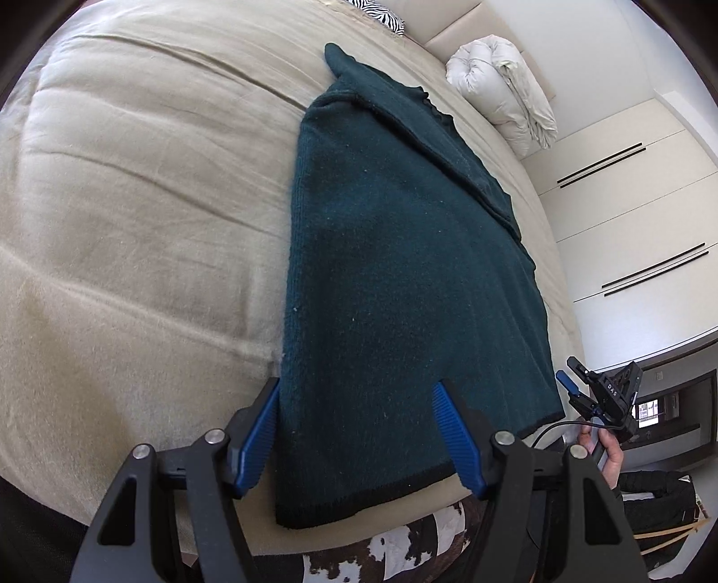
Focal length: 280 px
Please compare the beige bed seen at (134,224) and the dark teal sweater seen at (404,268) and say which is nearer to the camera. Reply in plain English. Of the beige bed seen at (134,224) and the dark teal sweater seen at (404,268), the camera is closer to the beige bed.
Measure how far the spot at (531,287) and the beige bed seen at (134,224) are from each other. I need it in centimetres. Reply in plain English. A straight line from the spot at (531,287) to the beige bed seen at (134,224) would be 44.7 cm long.
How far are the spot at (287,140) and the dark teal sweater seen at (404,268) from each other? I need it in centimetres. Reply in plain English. A straight line from the spot at (287,140) to the dark teal sweater seen at (404,268) would be 11.4 cm long.
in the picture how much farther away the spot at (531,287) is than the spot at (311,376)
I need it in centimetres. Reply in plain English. The front-to-back separation from the spot at (311,376) back to the spot at (531,287) is 24.8 cm.
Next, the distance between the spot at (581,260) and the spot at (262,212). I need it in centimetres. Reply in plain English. The spot at (581,260) and the spot at (262,212) are 192.8 cm apart.
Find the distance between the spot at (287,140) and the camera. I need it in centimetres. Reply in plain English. From where the picture was taken, the spot at (287,140) is about 14.8 cm away.
